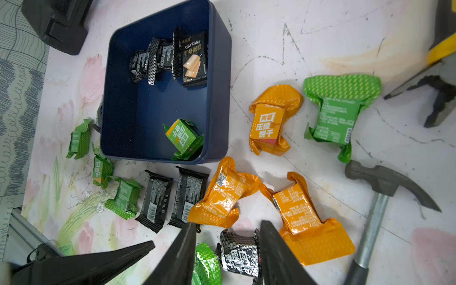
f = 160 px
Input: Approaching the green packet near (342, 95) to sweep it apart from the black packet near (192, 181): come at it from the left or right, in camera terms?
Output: Left.
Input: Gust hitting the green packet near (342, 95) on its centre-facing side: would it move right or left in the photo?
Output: Right.
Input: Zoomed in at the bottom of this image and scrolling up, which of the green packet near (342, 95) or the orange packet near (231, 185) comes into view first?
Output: The orange packet.
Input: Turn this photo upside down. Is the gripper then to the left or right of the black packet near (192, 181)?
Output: Left.
